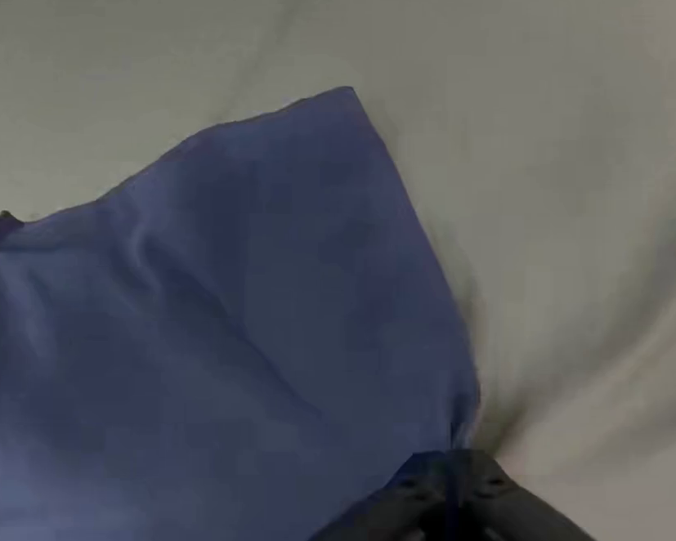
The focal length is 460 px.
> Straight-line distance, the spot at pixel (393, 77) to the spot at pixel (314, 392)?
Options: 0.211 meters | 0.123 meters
0.123 meters
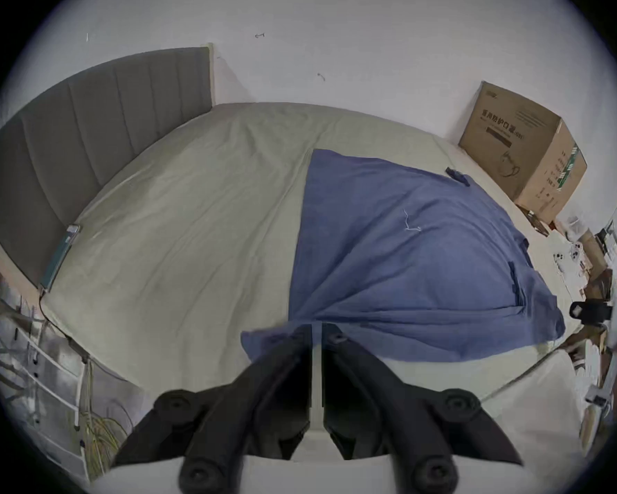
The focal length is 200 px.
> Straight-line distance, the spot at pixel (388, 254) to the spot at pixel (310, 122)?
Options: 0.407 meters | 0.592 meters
0.592 meters
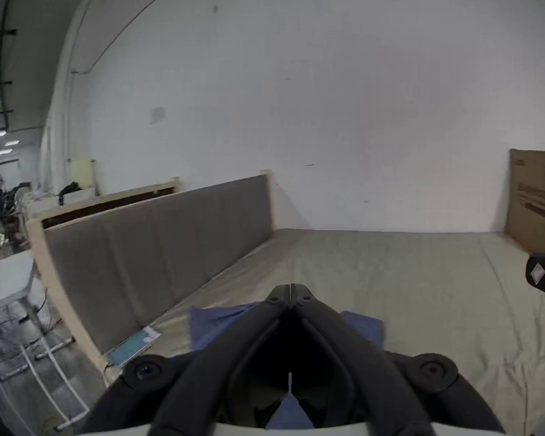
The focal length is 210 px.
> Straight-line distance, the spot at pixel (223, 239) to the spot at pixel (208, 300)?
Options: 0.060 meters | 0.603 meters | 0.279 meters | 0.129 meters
0.279 meters
